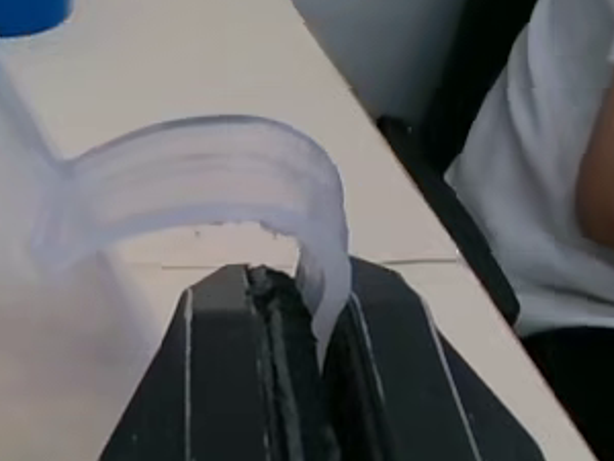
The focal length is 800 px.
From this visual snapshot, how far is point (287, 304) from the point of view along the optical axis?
76mm

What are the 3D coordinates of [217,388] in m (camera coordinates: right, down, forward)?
(-0.007, 0.013, 0.062)

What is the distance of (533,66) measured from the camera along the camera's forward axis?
2.405 feet

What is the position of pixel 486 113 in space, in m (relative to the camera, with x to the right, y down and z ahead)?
(0.163, -0.105, 0.770)

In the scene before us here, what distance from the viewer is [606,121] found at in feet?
1.964

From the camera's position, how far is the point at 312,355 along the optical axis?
0.071 meters

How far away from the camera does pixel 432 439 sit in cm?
6.1

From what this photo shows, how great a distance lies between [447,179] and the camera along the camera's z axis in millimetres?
788

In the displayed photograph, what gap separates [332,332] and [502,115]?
2.320ft

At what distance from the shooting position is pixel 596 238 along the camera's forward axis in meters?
0.617

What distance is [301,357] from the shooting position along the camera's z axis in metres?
0.070

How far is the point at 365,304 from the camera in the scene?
72 millimetres

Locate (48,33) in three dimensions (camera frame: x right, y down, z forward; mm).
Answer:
(-175, -132, 539)
